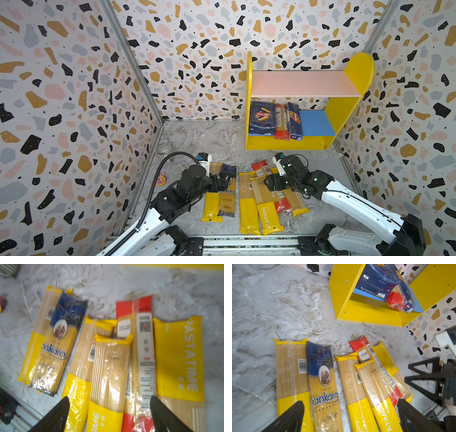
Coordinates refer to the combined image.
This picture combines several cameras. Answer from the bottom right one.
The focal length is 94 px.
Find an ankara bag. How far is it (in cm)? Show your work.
Location: (323, 380)
Opposite edges: (310, 388), (336, 385)
Size in the image = √((336 - 310)² + (388 - 385)²) = 26 px
True size ≈ 7.4 cm
Distance = focal length · true size / size in the image = 94 · 7.4 / 26 = 26.8 cm
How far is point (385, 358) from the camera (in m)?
0.428
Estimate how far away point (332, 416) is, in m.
0.244
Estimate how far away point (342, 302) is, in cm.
35.6
